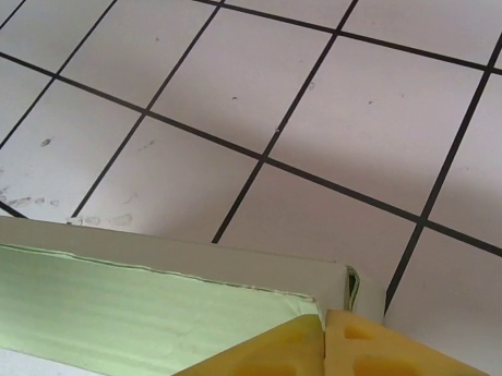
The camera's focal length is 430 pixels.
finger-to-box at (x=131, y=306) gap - 5 centimetres
